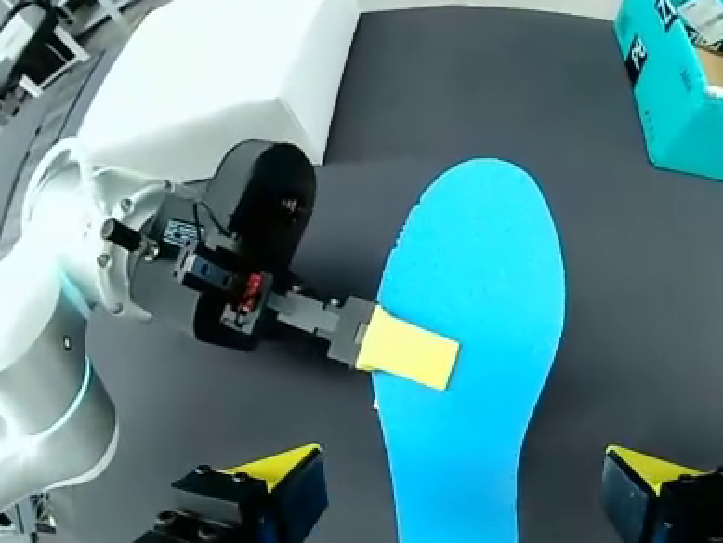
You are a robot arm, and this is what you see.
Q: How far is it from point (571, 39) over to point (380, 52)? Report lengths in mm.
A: 284 mm
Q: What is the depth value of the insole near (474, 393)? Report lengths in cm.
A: 14.8 cm
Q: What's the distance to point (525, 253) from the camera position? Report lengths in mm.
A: 156 mm
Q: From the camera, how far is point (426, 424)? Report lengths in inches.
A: 5.9 in
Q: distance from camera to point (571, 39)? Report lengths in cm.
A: 45.0 cm
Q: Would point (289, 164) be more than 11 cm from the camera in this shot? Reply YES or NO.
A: YES
